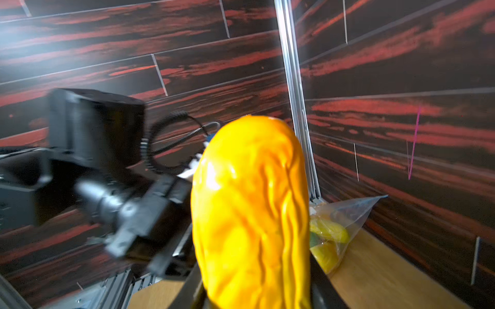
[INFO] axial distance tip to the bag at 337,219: 0.232 meters
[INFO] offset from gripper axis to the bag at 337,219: 0.198 meters to the right / 0.217 meters down
